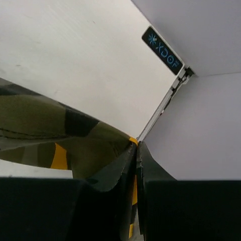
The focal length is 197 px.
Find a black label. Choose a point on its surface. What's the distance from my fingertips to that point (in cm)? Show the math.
Where the fingertips would meet: pixel (136, 145), depth ≈ 14.9 cm
Black label: pixel (162, 50), depth ≈ 40.3 cm
Forward = object depth - fingertip depth = 40.3 - 14.9 = 25.4 cm
Right of the fingertips ≈ 4.3 cm
Down from the fingertips ≈ -16.6 cm
Total distance = √(forward² + right² + down²) = √(25.4² + 4.3² + (-16.6)²) = 30.6 cm
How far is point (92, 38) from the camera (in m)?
0.329
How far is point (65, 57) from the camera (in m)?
0.312
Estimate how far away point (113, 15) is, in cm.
34.2
